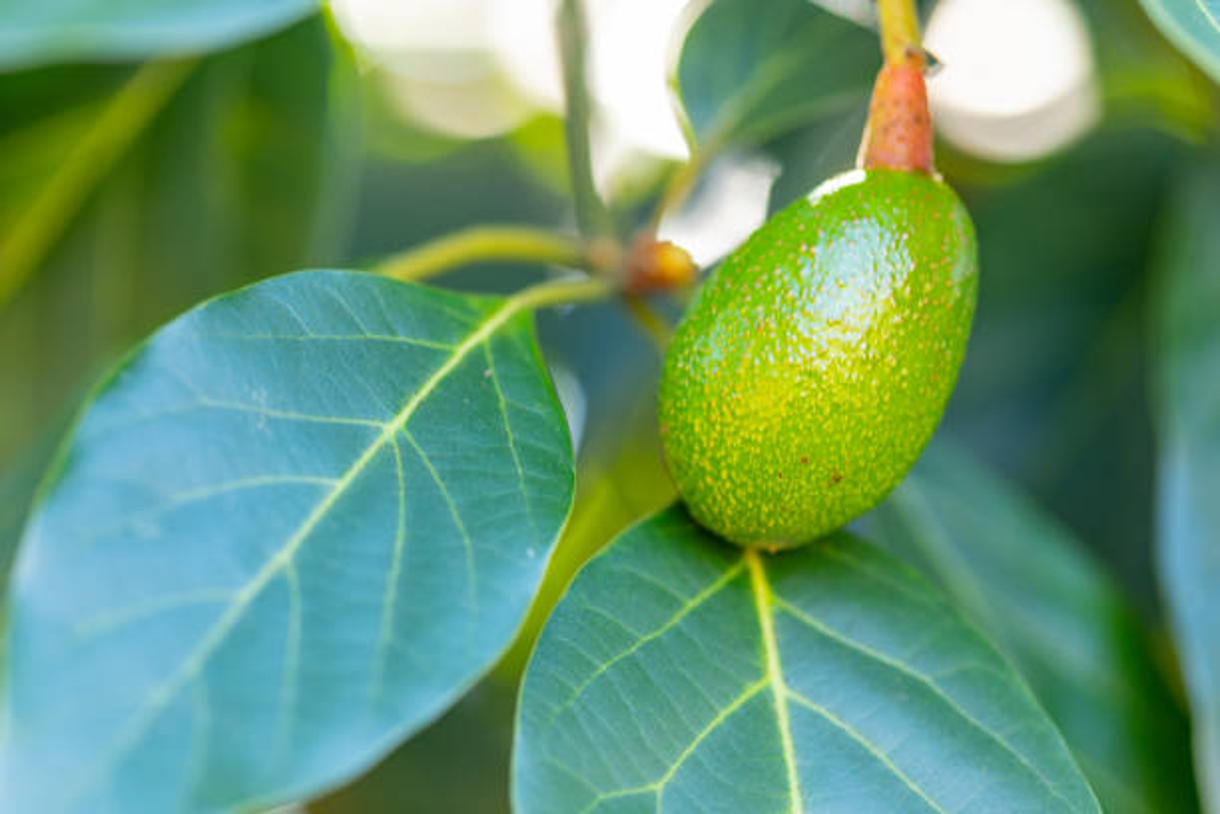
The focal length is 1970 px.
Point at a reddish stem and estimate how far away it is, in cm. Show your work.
Location: (900, 120)
Opposite edges: (896, 168), (906, 58)
Span in pixels = sqrt((906 - 896)**2 + (168 - 58)**2) = 110 px
True span ~ 1.7 cm
Depth = focal length * true span / span in pixels = 1970 * 1.7 / 110 = 30.4 cm
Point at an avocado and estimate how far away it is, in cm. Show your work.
Location: (820, 358)
Opposite edges: (712, 529), (935, 178)
Span in pixels = sqrt((935 - 712)**2 + (529 - 178)**2) = 416 px
True span ~ 5.9 cm
Depth = focal length * true span / span in pixels = 1970 * 5.9 / 416 = 27.9 cm
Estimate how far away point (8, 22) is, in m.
0.272
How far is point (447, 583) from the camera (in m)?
0.255
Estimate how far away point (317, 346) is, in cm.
27.6
